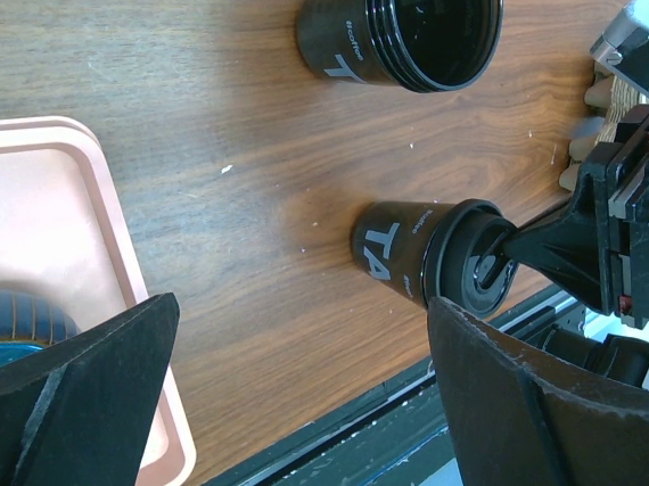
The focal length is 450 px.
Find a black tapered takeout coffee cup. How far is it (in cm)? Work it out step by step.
Location: (410, 21)
Opposite edges: (297, 22), (500, 22)
Span in the image = 500 − 297 = 203 px
Real span ≈ 12.7 cm
Depth = focal length × real span / span in the image = 450 × 12.7 / 203 = 28.2 cm
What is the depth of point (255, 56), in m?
0.29
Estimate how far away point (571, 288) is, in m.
0.26
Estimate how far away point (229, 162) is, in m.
0.29
